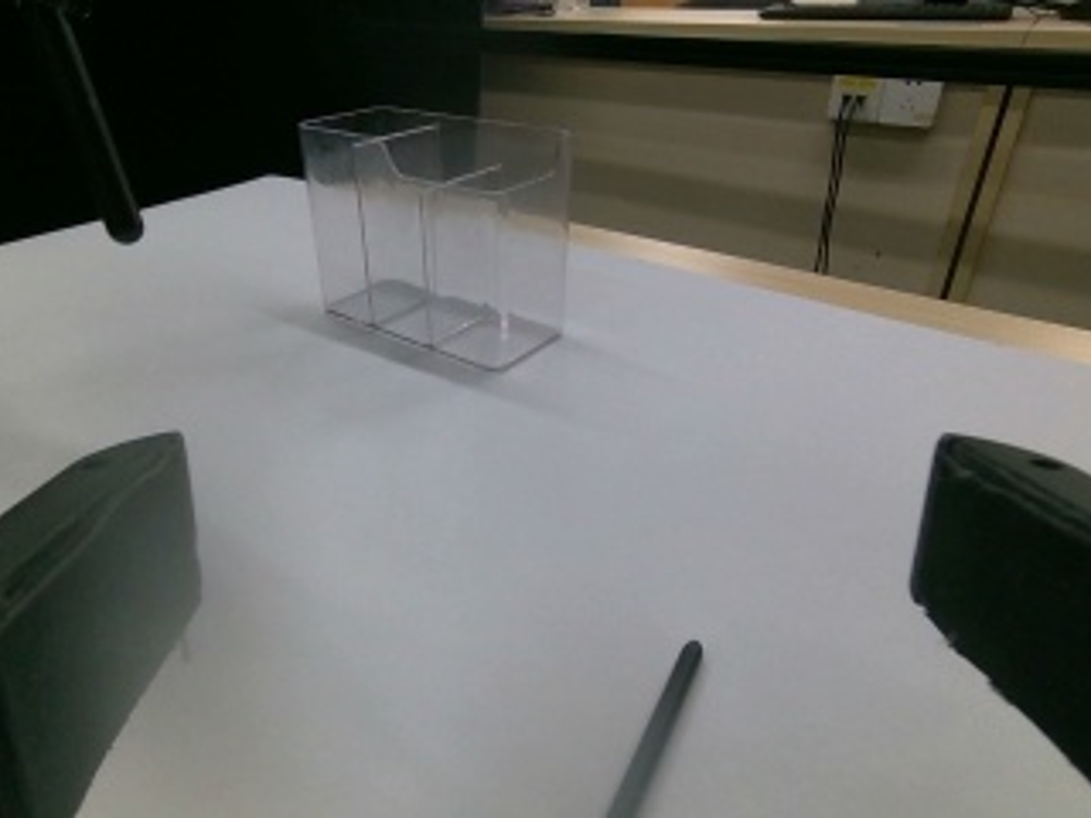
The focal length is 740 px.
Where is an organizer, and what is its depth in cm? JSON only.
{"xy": [441, 189], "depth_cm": 31.7}
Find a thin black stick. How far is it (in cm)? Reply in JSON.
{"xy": [635, 782], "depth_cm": 17.1}
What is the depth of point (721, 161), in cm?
145.6
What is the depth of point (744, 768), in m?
0.175
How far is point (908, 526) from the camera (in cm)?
24.8
